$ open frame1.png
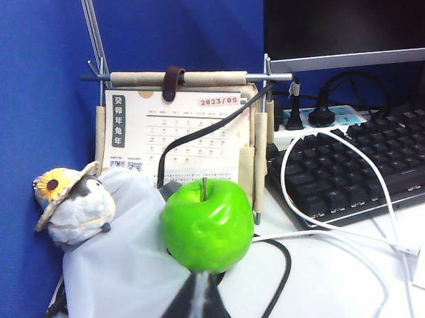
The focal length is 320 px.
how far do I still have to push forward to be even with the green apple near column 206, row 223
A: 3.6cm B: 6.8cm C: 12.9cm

C

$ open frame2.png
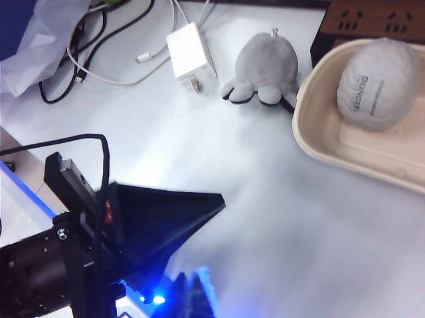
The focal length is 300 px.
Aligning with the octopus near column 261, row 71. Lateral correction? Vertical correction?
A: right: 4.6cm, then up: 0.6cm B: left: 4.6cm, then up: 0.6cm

A

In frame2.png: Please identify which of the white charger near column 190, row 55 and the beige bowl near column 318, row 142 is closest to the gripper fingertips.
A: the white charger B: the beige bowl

B

